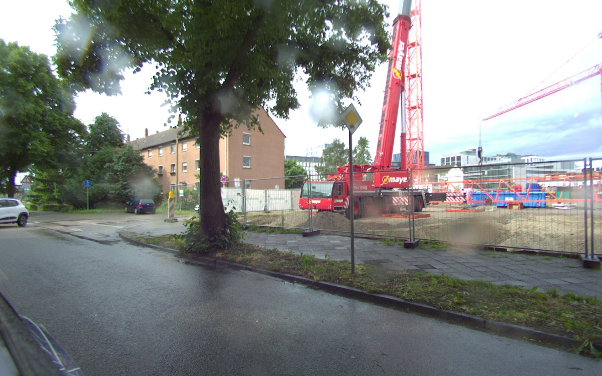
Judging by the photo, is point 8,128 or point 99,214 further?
point 8,128

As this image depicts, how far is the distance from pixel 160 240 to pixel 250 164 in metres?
28.2

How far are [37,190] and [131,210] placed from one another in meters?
37.0

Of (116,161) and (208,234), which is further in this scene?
(116,161)

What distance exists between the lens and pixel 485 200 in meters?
30.7

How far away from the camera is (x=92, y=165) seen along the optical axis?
3400 centimetres

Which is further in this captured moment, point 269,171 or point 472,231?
point 269,171

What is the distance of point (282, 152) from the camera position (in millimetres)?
42323

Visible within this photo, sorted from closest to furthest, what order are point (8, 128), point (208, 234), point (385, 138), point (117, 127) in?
point (208, 234) < point (385, 138) < point (8, 128) < point (117, 127)

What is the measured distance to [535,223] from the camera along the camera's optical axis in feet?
66.2

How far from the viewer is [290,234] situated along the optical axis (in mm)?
11154

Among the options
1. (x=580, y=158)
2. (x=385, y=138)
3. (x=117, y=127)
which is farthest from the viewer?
(x=117, y=127)

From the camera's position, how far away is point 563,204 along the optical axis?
29667 millimetres

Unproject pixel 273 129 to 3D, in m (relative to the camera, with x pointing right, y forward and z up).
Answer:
(-3.05, 41.13, 7.34)

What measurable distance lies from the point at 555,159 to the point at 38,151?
130 ft

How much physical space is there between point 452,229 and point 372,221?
4.72m

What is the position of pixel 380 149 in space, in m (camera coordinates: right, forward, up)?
(7.32, 27.07, 3.11)

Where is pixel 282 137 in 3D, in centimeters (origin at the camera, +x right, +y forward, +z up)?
(-183, 4244, 656)

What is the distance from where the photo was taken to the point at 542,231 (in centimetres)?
1801

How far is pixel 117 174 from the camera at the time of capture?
3144 centimetres

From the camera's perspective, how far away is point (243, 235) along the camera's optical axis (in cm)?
863

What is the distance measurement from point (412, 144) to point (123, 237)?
42.6 m

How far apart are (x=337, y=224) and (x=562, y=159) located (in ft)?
30.9
